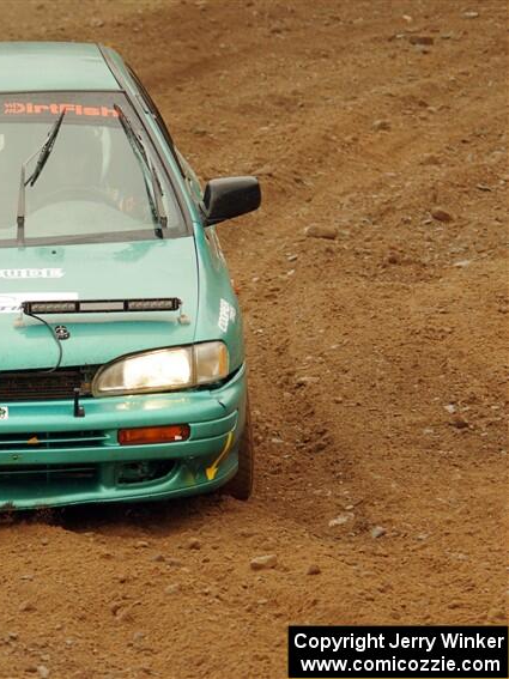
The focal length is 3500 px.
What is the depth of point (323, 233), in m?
22.203
